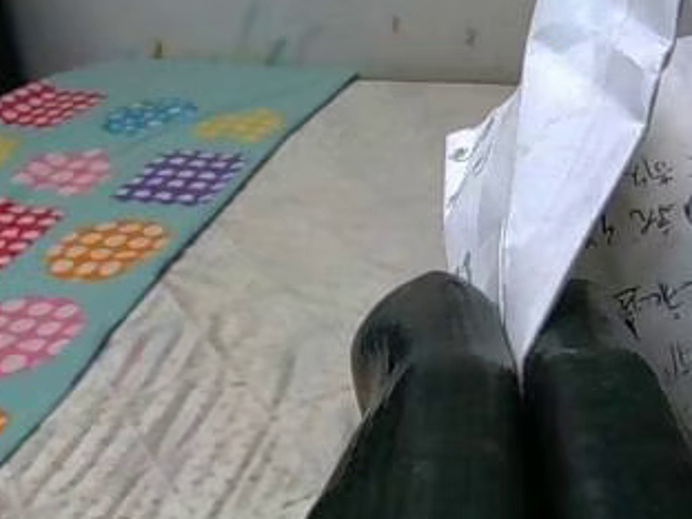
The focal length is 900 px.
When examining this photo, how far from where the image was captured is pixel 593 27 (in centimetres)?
9.4

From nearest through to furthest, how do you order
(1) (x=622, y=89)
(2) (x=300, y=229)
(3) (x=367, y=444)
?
1. (3) (x=367, y=444)
2. (1) (x=622, y=89)
3. (2) (x=300, y=229)

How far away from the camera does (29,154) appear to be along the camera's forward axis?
1.188 metres

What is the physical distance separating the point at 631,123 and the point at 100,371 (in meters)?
0.749

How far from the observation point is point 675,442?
0.216 feet

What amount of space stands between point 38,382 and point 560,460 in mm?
774

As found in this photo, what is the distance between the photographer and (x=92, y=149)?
1.189 metres

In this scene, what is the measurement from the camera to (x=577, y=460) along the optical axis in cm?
6.5

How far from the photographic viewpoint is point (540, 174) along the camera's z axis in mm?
92

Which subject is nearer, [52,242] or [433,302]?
[433,302]

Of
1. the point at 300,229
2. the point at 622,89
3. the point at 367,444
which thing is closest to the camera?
the point at 367,444

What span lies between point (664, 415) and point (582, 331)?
1.4cm

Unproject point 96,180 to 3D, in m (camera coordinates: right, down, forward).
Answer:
(-0.294, -0.093, 1.107)

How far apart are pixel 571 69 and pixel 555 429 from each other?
43 millimetres

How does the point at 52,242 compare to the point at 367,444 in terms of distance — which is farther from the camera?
the point at 52,242

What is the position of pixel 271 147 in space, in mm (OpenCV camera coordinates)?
(-93, -140, 1159)

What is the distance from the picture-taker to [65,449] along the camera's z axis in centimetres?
70.8

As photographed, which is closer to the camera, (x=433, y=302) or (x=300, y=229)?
(x=433, y=302)

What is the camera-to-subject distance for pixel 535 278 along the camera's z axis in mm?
87

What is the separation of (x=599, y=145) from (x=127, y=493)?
2.036 feet

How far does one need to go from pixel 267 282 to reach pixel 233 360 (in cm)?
12.6

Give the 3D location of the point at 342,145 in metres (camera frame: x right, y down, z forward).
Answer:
(-0.003, -0.144, 1.156)

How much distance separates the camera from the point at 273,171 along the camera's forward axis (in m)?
1.107
